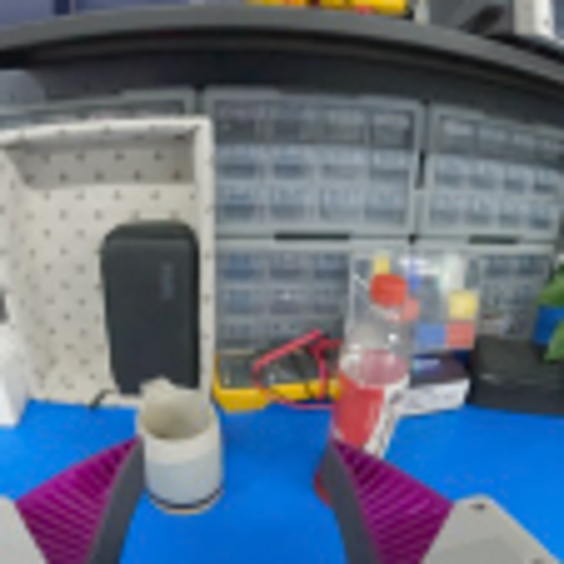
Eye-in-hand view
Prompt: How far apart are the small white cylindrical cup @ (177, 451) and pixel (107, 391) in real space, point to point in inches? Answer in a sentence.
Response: The vector from the small white cylindrical cup @ (177, 451) to pixel (107, 391) has a length of 8.6 in.

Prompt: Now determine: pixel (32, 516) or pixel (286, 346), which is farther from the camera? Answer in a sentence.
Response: In this photo, of pixel (32, 516) and pixel (286, 346), the more distant one is pixel (286, 346).

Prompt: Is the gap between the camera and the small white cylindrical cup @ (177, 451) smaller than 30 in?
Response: yes

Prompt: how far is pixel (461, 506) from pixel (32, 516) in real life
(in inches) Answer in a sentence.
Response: distance from pixel (32, 516) to pixel (461, 506) is roughly 4.2 in

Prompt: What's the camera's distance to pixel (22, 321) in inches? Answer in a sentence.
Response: Measured from the camera, pixel (22, 321) is 18.3 in away.

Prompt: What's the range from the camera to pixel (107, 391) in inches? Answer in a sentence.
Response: The z-distance from the camera to pixel (107, 391) is 20.2 in.

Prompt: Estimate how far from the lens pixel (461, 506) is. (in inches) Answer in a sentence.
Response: The depth at pixel (461, 506) is 3.7 in.

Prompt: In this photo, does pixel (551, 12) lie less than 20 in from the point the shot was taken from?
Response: yes

